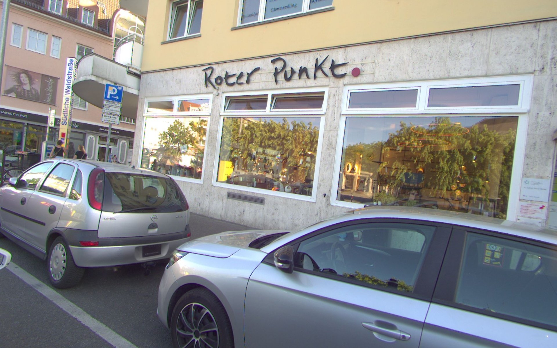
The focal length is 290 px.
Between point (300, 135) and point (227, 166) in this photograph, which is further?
point (300, 135)

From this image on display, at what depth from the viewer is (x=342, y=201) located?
21.2 ft

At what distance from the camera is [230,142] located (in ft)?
28.4

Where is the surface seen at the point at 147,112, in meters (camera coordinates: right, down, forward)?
(-4.63, -2.34, 9.99)

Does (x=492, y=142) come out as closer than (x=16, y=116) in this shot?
Yes

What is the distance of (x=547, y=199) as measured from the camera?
4.58m

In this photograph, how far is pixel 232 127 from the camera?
28.5 ft

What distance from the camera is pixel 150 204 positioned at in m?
3.61

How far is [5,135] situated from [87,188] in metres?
29.6

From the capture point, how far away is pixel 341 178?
659 cm

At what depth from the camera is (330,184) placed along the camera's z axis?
6424mm

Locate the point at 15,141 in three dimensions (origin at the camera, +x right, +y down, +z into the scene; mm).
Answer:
(-23584, -3418, 25562)

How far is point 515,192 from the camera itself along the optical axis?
480 centimetres

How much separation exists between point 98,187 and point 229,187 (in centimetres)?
469

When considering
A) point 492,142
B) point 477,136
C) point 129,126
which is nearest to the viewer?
point 492,142

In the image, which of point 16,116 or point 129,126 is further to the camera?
point 129,126

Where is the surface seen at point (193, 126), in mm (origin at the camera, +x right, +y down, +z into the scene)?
(-4602, -2817, 15241)

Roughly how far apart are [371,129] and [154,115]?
807cm

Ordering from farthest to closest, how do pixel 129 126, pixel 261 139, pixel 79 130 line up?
pixel 129 126 → pixel 79 130 → pixel 261 139

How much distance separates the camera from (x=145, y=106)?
1006cm

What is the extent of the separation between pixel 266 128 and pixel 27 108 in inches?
751

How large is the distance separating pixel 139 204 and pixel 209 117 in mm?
5202

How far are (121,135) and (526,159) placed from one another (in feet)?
90.9
